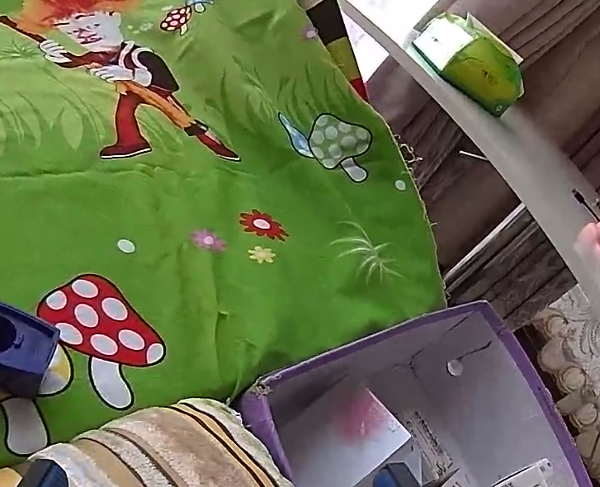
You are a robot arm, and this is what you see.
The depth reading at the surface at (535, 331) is 1.668 m.
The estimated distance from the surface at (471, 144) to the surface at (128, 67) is 0.983 m.
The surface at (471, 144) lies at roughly 1.205 m from the camera.
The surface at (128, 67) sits 0.410 m from the camera.
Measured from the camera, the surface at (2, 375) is 0.167 m away.
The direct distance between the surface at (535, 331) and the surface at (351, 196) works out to 1.505 m.
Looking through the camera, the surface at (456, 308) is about 0.416 m away.
